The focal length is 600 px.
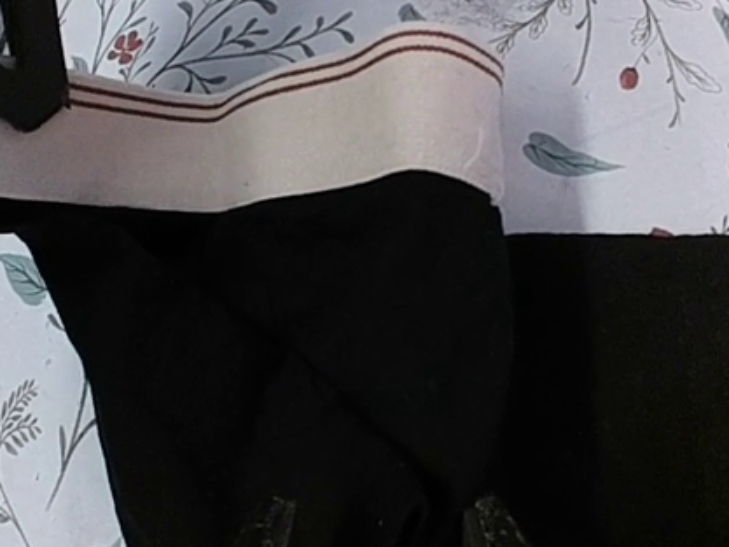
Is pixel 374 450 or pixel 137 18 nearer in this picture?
pixel 374 450

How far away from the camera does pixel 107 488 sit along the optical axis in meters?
0.153

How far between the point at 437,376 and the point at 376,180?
0.149 feet

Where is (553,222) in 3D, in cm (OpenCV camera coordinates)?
(4.8, -1.2, 14.7)

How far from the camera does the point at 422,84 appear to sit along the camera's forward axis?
0.125 metres

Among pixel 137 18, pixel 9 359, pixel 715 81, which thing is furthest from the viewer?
pixel 137 18

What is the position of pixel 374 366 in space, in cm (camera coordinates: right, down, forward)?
(0.2, 2.0, 12.9)

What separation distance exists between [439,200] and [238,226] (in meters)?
0.054

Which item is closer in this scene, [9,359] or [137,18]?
[9,359]

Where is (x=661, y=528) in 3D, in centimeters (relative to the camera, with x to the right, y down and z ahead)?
(6.6, 5.9, 11.6)

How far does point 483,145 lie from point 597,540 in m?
0.094

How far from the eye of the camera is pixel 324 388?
0.444ft

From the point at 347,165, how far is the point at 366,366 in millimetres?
46

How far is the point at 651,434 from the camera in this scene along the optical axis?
12.3 centimetres

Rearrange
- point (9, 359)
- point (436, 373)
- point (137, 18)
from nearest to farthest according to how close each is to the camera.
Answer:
point (436, 373) < point (9, 359) < point (137, 18)

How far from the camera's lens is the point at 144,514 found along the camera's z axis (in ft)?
0.452

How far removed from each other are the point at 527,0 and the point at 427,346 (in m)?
0.116

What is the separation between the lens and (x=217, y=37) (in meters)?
0.193

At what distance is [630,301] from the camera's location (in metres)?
0.134

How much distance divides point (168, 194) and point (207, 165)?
13mm

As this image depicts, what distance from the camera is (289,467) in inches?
5.24

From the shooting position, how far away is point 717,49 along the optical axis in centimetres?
14.8

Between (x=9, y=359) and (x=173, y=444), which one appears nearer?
(x=173, y=444)
